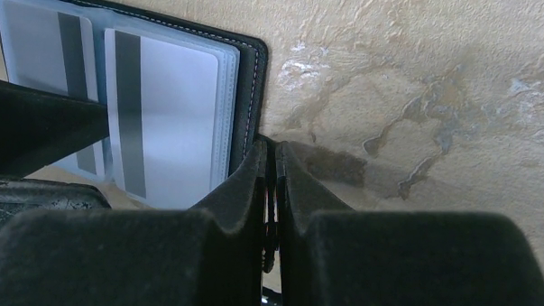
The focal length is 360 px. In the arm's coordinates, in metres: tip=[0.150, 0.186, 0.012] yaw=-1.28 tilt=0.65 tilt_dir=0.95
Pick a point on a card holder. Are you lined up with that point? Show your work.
Card holder: pixel (61, 36)
Spot straight below the gripper: (276, 144)
Offset right in the image ≈ -0.102 m
Offset up in the image ≈ 0.042 m
Image right, in the arm's axes = (cos(yaw), sin(yaw)) = (cos(-1.28), sin(-1.28)) = (0.287, -0.958)
Image up, in the arm's axes = (-sin(yaw), cos(yaw)) = (0.958, 0.287)
Move = offset right × image right + offset up × image up = -0.102 × (0.287, -0.958) + 0.042 × (0.958, 0.287) = (0.011, 0.110) m
Goal = tip + move = (0.150, 0.186) + (0.011, 0.110) = (0.161, 0.296) m
Distance to move = √(0.011² + 0.110²) = 0.111 m
Lined up (within 0.02 m)? 0.111 ≥ 0.02, so no
